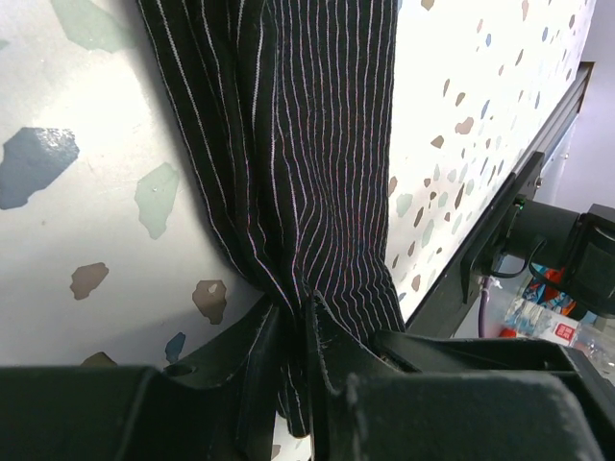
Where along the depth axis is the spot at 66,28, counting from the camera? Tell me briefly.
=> The spot at 66,28 is at a depth of 7.2 centimeters.
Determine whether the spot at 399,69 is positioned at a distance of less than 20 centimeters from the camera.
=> Yes
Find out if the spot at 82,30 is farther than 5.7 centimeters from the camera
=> Yes
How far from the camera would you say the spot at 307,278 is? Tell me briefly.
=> Along the camera's viewing axis, the spot at 307,278 is 14.6 centimeters out.
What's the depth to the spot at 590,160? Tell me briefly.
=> The estimated depth of the spot at 590,160 from the camera is 59.5 centimeters.
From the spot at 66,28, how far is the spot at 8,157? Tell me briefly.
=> The distance separating the spot at 66,28 and the spot at 8,157 is roughly 2.7 centimeters.
